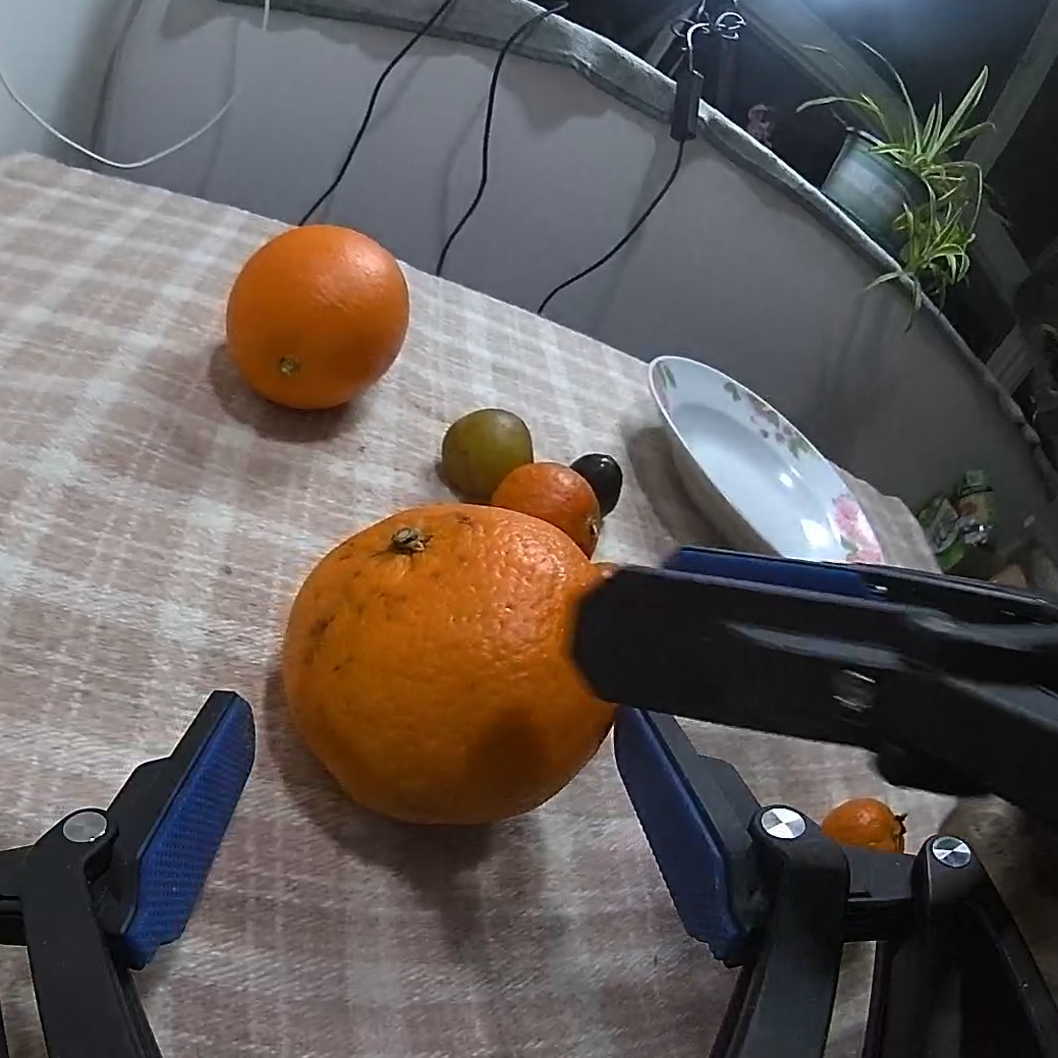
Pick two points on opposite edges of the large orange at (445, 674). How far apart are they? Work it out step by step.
True size ≈ 6.4 cm
Edge pixels: (432, 505), (458, 823)
Apparent size = √((458 − 432)² + (823 − 505)²) = 319 px
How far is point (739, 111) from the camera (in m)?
0.966
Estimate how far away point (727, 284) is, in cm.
55.0
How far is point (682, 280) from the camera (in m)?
0.549
